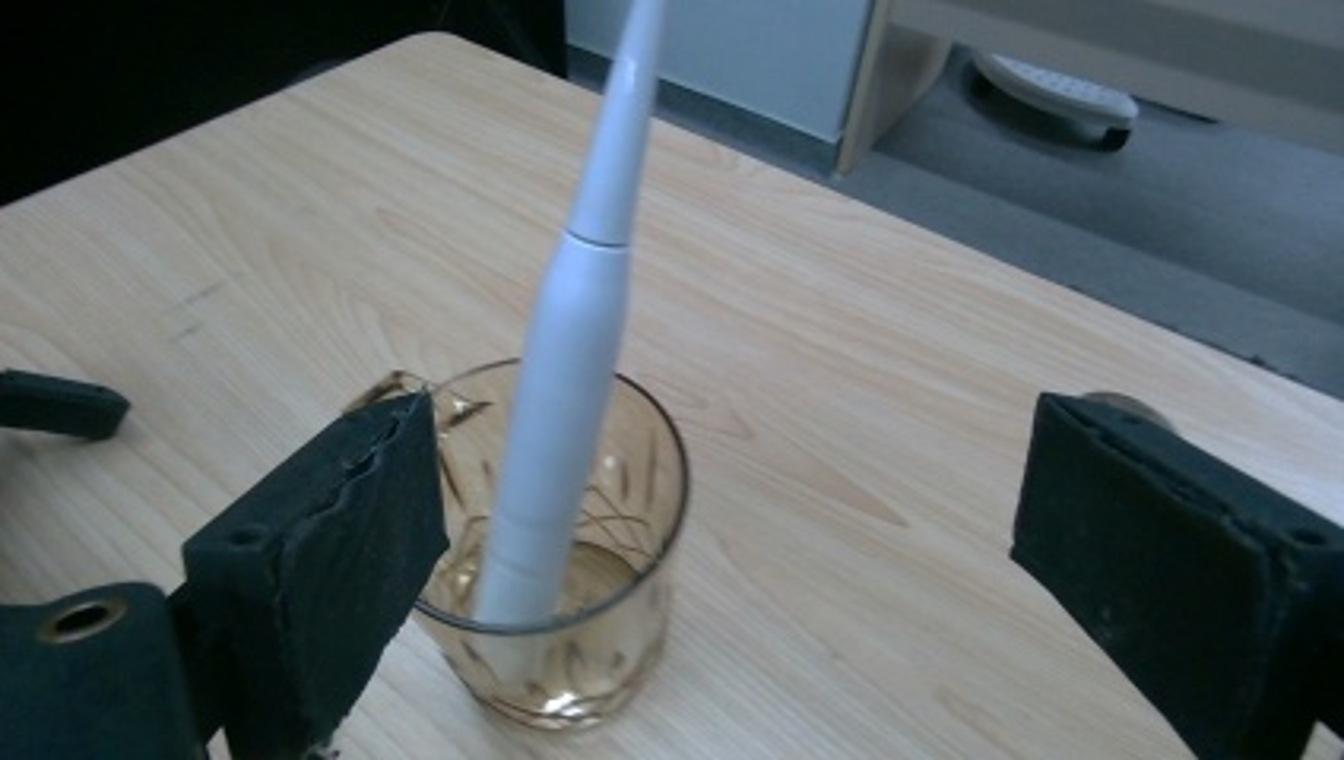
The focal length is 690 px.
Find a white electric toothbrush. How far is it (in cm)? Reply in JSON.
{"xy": [572, 349], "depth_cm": 16.1}
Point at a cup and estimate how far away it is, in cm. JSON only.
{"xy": [584, 657], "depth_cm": 16.2}
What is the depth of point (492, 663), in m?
0.156
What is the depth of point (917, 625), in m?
0.247
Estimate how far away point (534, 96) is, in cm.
47.4
